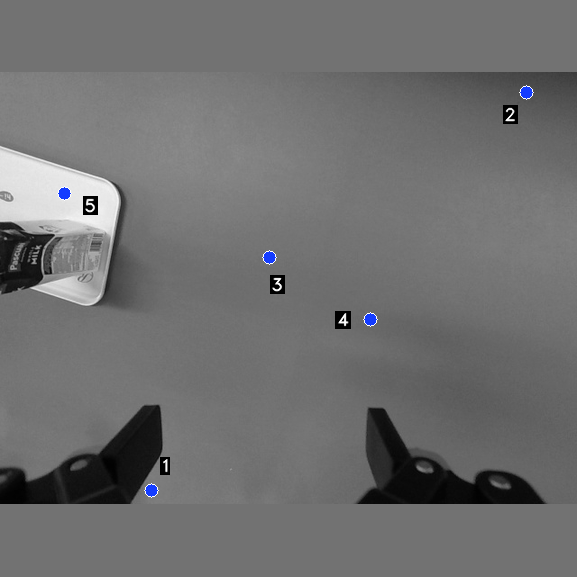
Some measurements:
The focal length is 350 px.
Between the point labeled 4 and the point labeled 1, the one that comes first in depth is the point labeled 4.
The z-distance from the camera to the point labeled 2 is 19.0 inches.
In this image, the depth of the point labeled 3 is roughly 22.2 inches.
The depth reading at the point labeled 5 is 22.5 inches.
